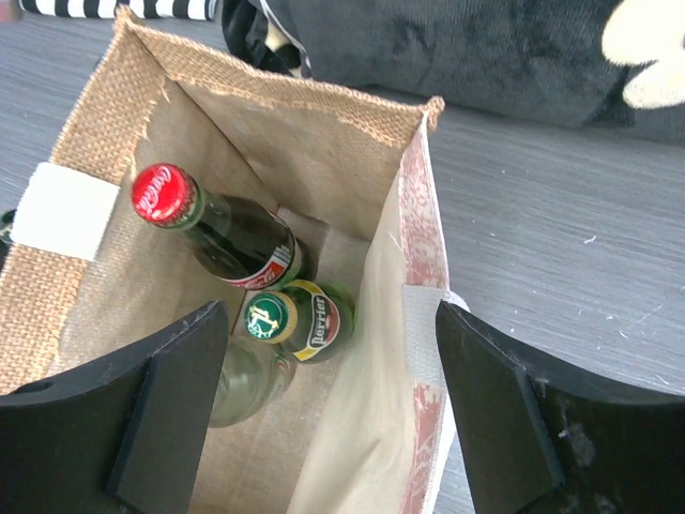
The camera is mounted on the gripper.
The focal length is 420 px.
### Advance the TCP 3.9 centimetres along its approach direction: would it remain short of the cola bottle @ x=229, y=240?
Yep.

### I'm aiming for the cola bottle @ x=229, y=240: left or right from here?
left

